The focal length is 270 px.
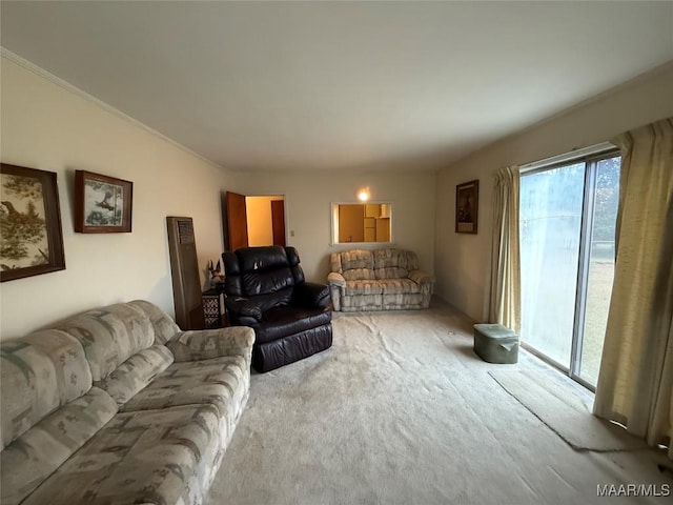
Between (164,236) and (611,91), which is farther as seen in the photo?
(164,236)

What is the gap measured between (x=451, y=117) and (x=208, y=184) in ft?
10.9

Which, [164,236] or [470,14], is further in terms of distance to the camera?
[164,236]

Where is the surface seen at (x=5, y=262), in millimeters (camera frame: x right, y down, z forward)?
(-1630, 49, 1343)

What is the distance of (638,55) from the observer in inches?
59.5

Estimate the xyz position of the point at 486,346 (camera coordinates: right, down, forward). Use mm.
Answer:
(1505, 945, 2736)

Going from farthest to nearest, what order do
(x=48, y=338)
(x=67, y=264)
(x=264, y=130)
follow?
1. (x=264, y=130)
2. (x=67, y=264)
3. (x=48, y=338)

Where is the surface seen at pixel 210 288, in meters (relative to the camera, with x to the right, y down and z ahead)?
(-1.79, 0.52, 3.89)

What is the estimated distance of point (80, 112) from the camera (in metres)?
1.85

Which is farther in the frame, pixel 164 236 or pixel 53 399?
pixel 164 236

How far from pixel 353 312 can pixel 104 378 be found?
128 inches

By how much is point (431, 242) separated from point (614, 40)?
13.5 ft

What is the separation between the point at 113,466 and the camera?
3.76 ft

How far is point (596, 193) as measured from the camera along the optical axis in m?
2.23

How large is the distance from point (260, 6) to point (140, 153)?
2.01 m

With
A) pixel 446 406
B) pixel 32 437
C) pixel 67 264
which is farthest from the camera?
pixel 446 406

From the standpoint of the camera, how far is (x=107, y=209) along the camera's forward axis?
2023 mm

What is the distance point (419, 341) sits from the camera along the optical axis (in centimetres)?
324

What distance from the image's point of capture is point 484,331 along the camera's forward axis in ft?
9.22

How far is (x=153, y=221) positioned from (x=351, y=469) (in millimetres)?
2673

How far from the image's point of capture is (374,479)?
152 cm

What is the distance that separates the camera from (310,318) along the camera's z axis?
2.92 m

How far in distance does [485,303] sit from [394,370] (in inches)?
64.2
